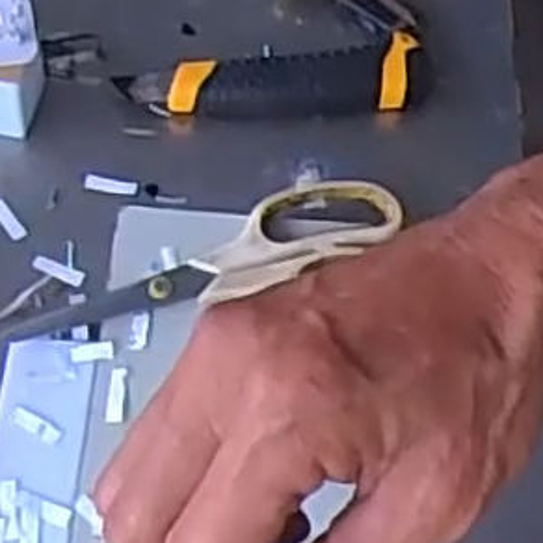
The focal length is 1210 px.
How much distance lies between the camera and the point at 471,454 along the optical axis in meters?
0.28

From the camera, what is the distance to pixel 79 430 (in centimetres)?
52.3

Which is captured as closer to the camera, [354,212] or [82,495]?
[82,495]

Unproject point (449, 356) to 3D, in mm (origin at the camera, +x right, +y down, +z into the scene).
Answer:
(39, 19, 273)

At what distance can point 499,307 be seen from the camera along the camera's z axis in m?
0.29

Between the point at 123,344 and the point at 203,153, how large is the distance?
0.12 metres

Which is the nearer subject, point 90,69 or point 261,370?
point 261,370

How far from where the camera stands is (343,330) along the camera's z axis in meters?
0.27

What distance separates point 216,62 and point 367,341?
378 millimetres

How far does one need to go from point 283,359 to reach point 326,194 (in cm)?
32.5

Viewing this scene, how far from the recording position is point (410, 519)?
28.2cm

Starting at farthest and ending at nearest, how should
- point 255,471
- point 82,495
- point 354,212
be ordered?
point 354,212 > point 82,495 > point 255,471

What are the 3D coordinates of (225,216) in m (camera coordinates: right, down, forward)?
(-0.022, -0.026, 0.583)

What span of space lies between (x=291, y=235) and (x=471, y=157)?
11.5cm

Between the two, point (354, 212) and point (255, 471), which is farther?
point (354, 212)

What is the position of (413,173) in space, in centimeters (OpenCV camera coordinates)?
(7.2, -5.0, 61.5)

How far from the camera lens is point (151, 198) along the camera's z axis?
590 mm

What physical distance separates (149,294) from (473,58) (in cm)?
22.9

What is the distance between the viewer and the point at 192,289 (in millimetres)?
556

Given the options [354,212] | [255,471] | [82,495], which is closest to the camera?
[255,471]

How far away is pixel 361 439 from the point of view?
0.872ft

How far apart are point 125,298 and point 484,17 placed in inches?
10.56

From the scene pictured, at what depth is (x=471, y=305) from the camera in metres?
0.28
